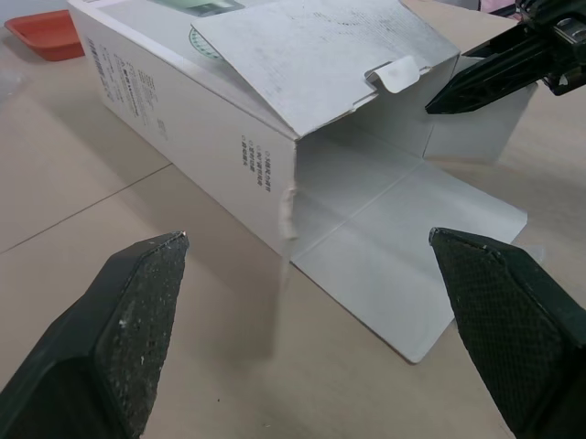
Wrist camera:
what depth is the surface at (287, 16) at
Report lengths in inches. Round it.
8in
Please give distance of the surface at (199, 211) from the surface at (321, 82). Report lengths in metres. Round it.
0.12m
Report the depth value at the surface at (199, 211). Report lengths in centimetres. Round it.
25cm
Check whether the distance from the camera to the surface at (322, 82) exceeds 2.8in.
yes
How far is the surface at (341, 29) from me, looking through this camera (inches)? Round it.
8in
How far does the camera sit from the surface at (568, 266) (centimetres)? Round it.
23cm
